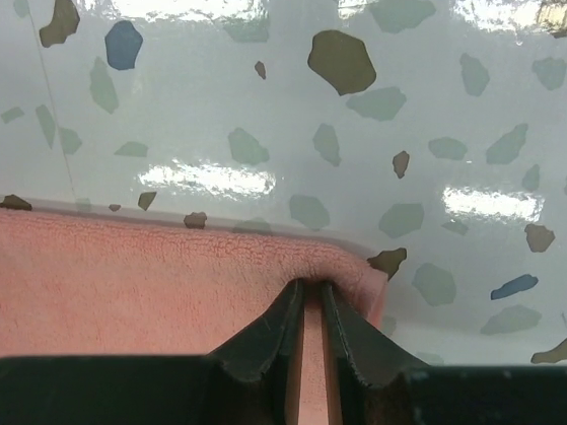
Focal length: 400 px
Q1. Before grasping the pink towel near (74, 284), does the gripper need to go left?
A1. Yes.

